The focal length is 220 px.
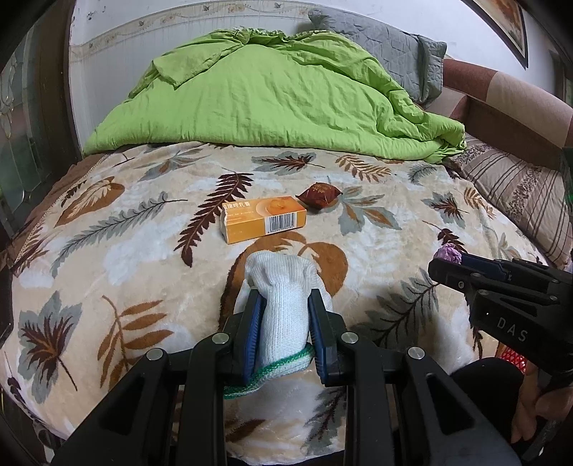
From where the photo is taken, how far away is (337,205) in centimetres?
33.6

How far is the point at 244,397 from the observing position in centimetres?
12.9

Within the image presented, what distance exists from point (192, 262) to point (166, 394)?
0.582 ft

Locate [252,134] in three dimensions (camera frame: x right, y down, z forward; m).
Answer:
(-0.082, -0.258, 0.501)

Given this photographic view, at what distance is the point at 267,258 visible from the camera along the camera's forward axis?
129mm

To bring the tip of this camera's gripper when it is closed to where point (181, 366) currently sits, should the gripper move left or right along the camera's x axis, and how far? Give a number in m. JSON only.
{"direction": "left", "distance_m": 0.039}

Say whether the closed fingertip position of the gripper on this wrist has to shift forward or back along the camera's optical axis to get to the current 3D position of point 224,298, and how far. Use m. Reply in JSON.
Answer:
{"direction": "forward", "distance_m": 0.060}

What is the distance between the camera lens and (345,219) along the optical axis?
0.310 meters

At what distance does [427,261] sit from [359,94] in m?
0.615

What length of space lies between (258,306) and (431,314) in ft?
0.643

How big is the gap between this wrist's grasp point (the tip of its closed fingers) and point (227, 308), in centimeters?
7.6

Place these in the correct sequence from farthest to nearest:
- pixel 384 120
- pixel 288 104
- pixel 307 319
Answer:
pixel 384 120 > pixel 288 104 > pixel 307 319

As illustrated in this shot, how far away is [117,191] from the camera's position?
1.031 ft

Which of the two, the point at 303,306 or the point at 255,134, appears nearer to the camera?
the point at 303,306

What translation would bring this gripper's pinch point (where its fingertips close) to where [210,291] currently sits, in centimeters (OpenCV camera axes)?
(-7.0, 1.5, 6.2)

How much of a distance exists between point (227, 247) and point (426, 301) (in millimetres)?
233

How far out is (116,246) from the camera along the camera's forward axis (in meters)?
0.222

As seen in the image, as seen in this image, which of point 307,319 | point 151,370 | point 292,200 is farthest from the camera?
point 292,200

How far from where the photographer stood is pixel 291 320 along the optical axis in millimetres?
91

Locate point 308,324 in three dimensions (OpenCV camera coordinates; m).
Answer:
(0.011, 0.039, 0.094)

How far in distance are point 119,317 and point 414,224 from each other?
405 millimetres

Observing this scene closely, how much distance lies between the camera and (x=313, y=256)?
9.69 inches

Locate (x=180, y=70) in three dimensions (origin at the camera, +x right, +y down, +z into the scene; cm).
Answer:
(-30.9, -49.7, 45.2)

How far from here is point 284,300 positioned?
10.0 centimetres

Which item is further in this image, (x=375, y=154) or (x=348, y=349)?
(x=375, y=154)

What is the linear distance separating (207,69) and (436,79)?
0.941 meters

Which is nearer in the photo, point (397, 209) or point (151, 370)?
point (151, 370)
